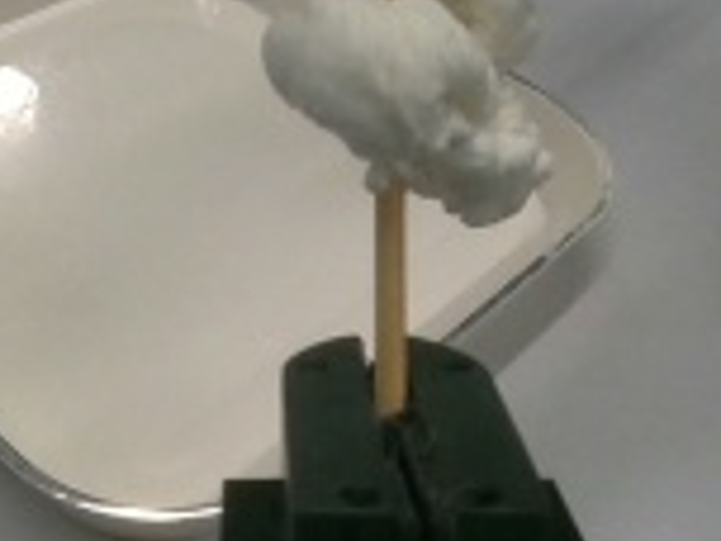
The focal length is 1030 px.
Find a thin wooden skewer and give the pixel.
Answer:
(396, 296)

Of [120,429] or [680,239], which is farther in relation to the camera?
[680,239]

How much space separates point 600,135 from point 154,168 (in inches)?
4.61

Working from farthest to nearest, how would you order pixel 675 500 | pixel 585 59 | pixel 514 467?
pixel 585 59 > pixel 675 500 > pixel 514 467

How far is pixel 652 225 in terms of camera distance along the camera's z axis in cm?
25.0

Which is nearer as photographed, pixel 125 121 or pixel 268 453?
pixel 268 453

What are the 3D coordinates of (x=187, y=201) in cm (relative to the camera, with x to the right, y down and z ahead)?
(-3.7, -1.4, 21.9)

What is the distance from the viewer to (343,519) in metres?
0.08

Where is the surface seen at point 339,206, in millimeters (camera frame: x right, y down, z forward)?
(-5, -14, 229)

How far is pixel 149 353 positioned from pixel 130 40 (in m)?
0.10

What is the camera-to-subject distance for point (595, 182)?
0.751 feet

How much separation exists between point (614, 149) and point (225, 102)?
3.89 inches

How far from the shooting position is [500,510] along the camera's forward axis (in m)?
0.08

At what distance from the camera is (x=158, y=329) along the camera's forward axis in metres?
0.19

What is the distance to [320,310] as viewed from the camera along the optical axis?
0.20m

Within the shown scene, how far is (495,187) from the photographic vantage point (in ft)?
0.35

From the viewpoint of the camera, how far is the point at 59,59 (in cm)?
24.7

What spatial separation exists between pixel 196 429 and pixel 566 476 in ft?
0.22
